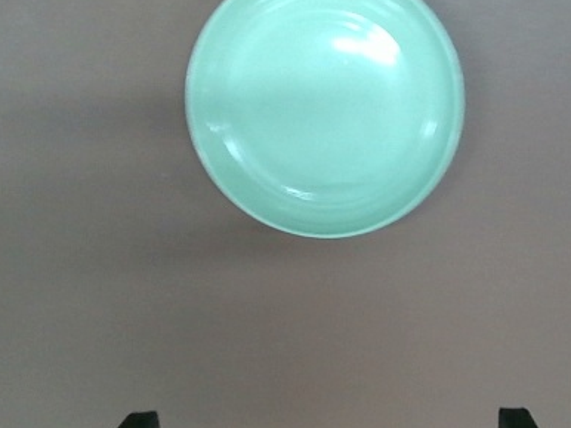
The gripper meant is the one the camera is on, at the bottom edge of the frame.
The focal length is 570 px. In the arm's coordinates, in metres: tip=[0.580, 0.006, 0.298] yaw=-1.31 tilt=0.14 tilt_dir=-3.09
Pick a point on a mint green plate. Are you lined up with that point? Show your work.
Mint green plate: at (326, 79)
Where the gripper would land: (360, 191)
Gap right in the picture ≈ -0.026 m
Gap up in the picture ≈ 0.087 m
Picture right, in the arm's axes = (cos(yaw), sin(yaw)) = (cos(-1.31), sin(-1.31)) = (0.258, -0.966)
Picture up, in the arm's axes = (-sin(yaw), cos(yaw)) = (0.966, 0.258)
Move = gap right × picture right + gap up × picture up = -0.026 × (0.258, -0.966) + 0.087 × (0.966, 0.258) = (0.077, 0.048) m
Target = tip + move = (0.580, 0.006) + (0.077, 0.048) = (0.657, 0.054) m
Length of the move = √(0.077² + 0.048²) = 0.091 m
Lined up (within 0.02 m)? 0.091 ≥ 0.02, so no
